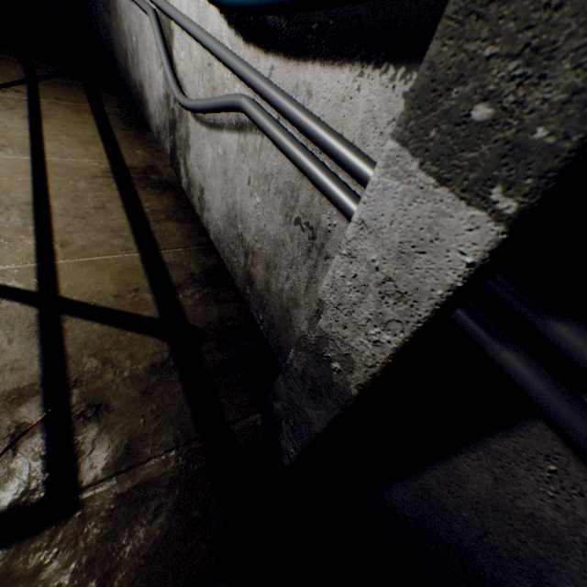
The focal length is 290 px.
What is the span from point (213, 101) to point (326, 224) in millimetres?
932

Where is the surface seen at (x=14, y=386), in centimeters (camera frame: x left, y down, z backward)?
(115, 38, -121)

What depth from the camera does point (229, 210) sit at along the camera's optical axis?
1.81 m

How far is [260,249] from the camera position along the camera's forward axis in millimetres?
1555

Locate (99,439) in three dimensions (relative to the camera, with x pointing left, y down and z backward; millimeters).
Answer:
(768, 579, -1162)

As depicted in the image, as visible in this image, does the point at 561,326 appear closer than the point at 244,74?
Yes

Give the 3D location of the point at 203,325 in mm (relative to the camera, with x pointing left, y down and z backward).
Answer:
(513, 180, -1665)

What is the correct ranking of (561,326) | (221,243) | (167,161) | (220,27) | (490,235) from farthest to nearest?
(167,161), (221,243), (220,27), (561,326), (490,235)

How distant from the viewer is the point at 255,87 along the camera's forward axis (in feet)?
3.62

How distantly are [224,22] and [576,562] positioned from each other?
2.21 m

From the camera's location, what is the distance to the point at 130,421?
1.24m

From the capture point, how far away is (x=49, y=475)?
105 cm

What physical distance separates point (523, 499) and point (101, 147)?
3535mm

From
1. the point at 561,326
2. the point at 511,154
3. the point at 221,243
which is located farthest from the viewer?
the point at 221,243

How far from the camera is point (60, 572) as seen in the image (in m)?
0.90

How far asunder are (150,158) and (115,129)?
0.62 meters

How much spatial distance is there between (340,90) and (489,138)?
64 centimetres

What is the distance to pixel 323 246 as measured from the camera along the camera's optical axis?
3.65 feet

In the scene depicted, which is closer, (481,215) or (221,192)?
(481,215)

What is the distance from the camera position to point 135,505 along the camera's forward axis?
1057 millimetres

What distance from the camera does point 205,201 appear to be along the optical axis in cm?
215

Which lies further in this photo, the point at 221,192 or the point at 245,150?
the point at 221,192

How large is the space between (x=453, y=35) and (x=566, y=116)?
0.20 metres
